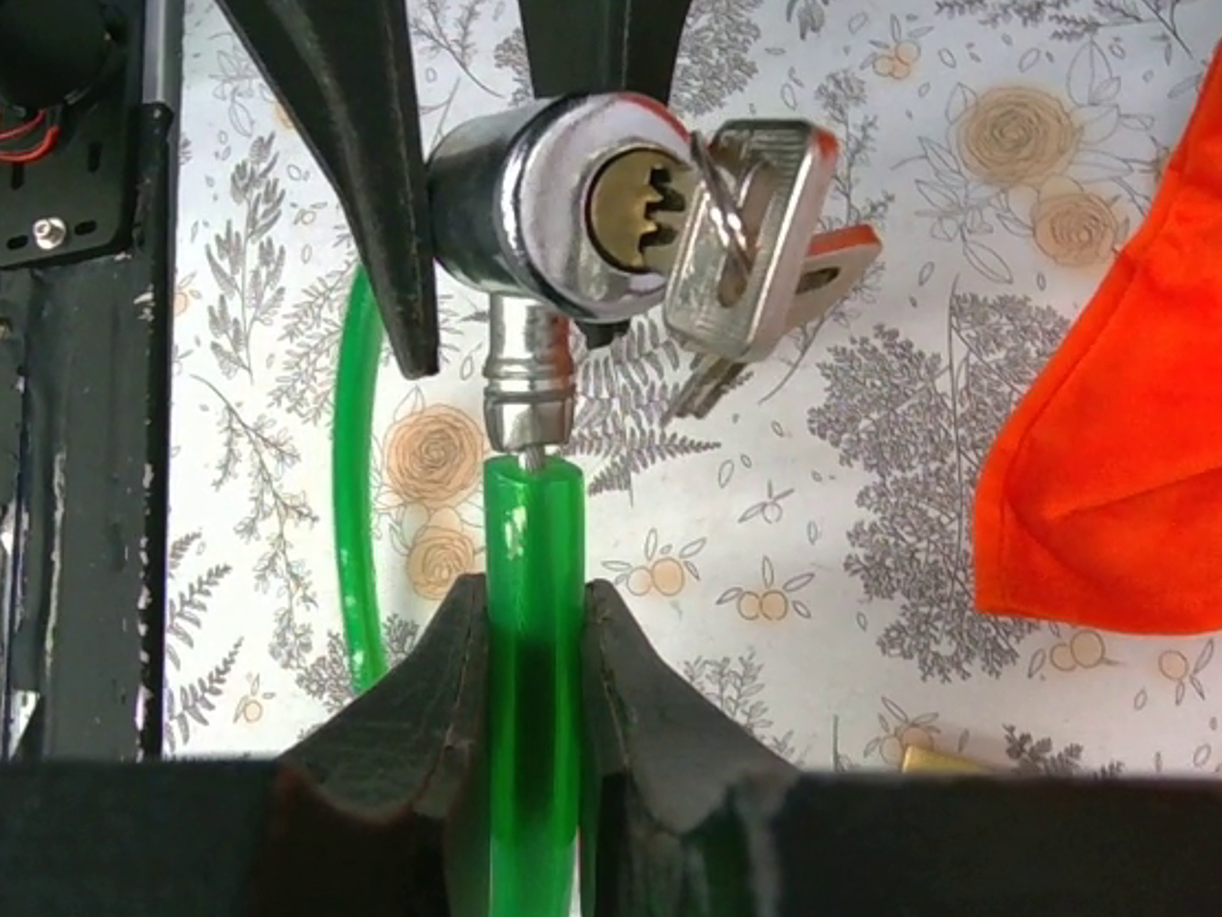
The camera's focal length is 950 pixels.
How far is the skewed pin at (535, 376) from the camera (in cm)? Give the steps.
Actual size ≈ 1.1 cm
Edge pixels: (484, 376), (574, 376)
Size in the image = 574 − 484 = 90 px
Depth = focal length × actual size ÷ size in the image = 950 × 1.1 ÷ 90 = 11.6 cm
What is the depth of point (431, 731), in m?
0.09
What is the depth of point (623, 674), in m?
0.10
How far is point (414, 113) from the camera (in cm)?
10.6
